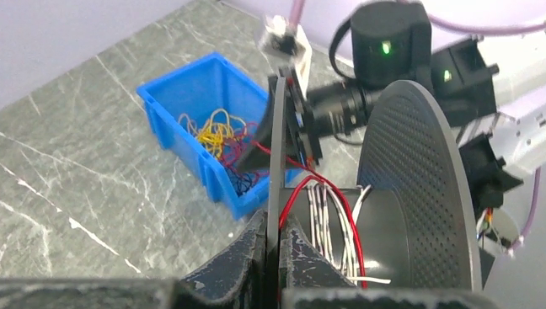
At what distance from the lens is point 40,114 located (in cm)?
67.2

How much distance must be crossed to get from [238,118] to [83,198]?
282mm

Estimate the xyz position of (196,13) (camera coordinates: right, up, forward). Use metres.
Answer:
(-0.182, 0.340, 0.905)

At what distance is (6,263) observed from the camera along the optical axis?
0.500m

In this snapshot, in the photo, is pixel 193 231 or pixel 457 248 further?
pixel 193 231

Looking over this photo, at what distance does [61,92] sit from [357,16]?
60.3cm

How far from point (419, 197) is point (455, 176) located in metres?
0.027

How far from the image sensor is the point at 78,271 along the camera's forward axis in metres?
0.498

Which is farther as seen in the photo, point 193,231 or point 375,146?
point 193,231

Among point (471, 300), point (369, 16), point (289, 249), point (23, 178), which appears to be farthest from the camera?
point (23, 178)

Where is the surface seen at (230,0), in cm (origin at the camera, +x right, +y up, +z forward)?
(-11.1, 40.7, 99.2)

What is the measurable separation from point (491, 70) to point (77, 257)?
55.7 cm

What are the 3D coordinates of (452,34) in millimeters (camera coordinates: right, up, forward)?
(353, 235, 708)

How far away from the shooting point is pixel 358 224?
16.4cm

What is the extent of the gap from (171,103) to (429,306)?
614mm

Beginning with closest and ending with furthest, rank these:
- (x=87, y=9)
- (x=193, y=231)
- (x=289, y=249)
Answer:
(x=289, y=249) < (x=193, y=231) < (x=87, y=9)

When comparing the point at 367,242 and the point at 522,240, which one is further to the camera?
the point at 522,240

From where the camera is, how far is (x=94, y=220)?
1.795 feet

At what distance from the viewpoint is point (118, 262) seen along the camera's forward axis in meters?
0.508

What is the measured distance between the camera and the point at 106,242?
0.525m

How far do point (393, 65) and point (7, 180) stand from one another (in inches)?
23.33

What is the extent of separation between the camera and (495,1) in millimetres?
630

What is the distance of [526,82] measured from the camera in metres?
0.344
